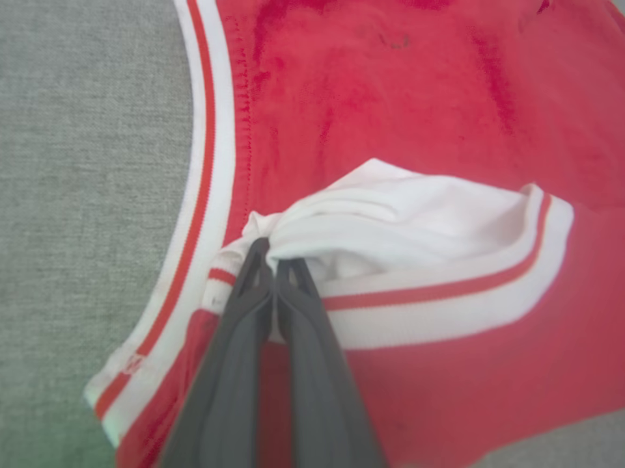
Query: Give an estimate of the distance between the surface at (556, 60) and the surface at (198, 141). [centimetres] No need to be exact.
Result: 21 cm
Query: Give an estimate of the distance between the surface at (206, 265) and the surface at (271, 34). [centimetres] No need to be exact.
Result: 10 cm
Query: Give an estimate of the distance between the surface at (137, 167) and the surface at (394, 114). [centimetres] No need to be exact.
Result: 11 cm
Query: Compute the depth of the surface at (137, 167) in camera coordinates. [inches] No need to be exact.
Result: 4 in
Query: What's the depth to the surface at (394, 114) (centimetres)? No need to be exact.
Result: 14 cm
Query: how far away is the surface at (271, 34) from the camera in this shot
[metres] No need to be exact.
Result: 0.13 m
